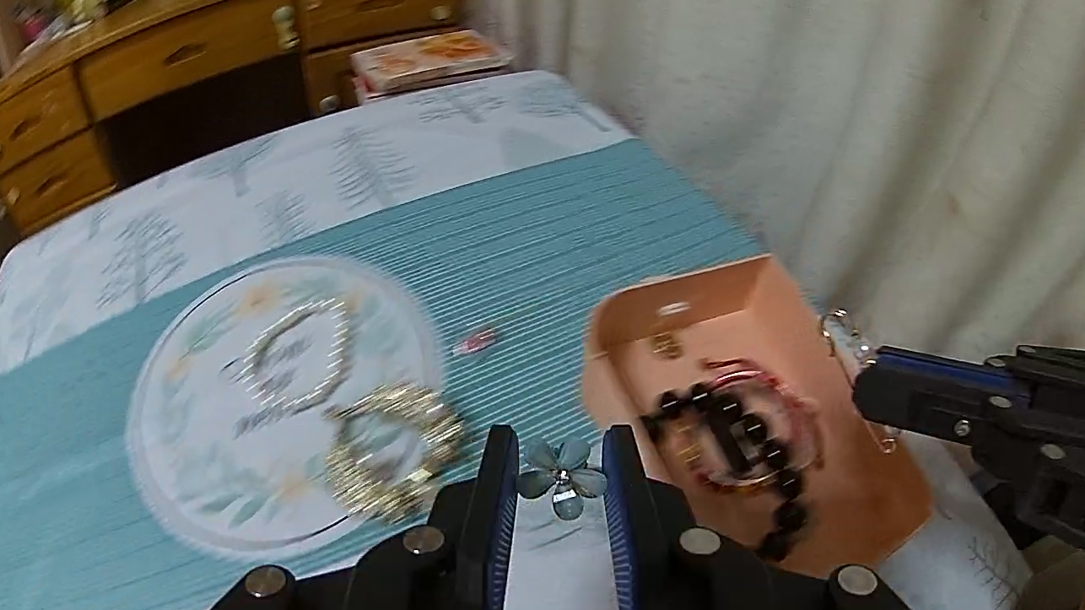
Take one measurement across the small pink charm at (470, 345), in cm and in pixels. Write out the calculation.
Physical size ~ 2.9 cm
Edges: (453, 354), (498, 331)
Size in the image = sqrt((498 - 453)**2 + (354 - 331)**2) = 51 px
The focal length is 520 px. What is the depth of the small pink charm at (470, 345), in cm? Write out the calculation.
Depth = focal length * physical size / size in the image = 520 * 2.9 / 51 = 29.6 cm
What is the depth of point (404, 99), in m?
0.49
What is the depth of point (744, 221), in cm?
55.1
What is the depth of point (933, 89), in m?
0.26
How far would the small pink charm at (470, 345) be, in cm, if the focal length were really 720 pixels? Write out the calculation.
Depth = focal length * physical size / size in the image = 720 * 2.9 / 51 = 40.9 cm
